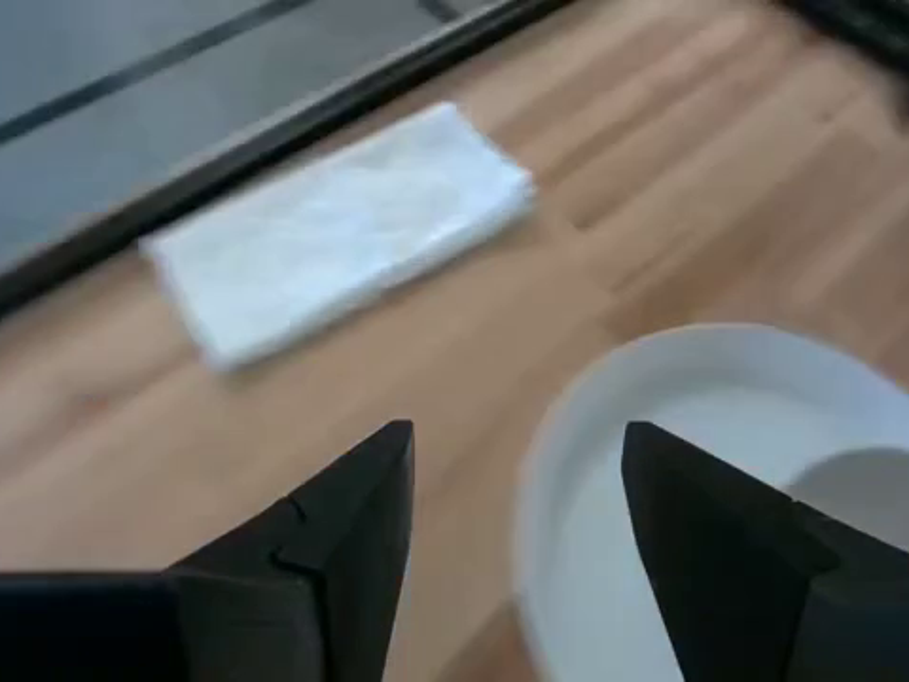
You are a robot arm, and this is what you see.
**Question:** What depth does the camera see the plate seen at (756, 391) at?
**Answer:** 37.6 centimeters.

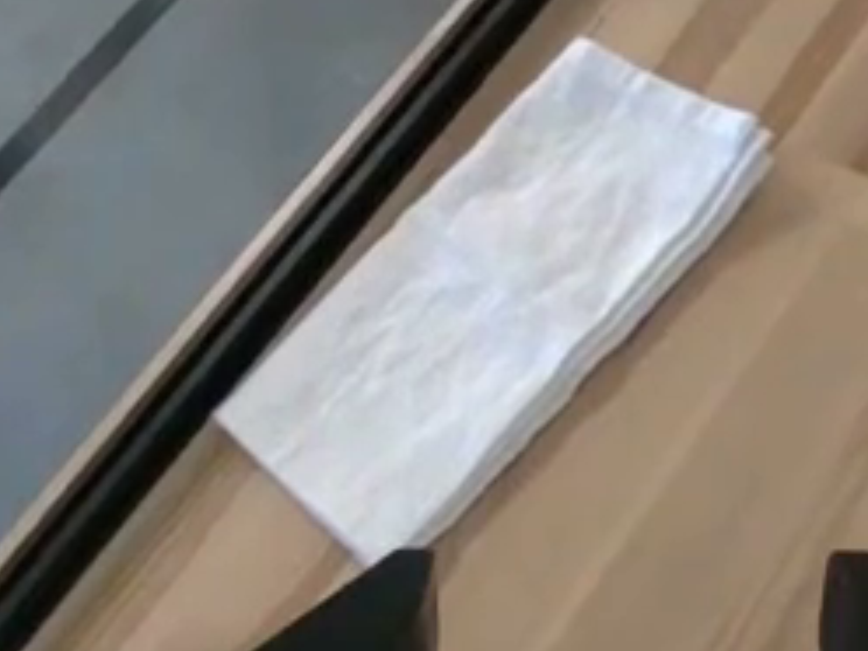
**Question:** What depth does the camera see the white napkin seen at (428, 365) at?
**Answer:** 46.3 centimeters.

